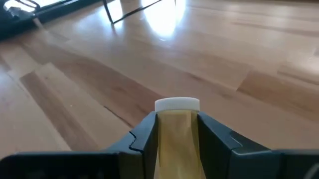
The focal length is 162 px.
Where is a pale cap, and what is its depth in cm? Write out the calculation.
Location: (177, 104)
Endpoints: (155, 105), (199, 103)
Apparent span = √((199 − 155)² + (105 − 103)²) = 44 px
Actual span ≈ 2.6 cm
Distance = focal length × actual span / apparent span = 162 × 2.6 / 44 = 9.6 cm
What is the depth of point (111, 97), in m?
0.172
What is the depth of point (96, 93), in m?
0.179
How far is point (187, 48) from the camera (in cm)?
22.1
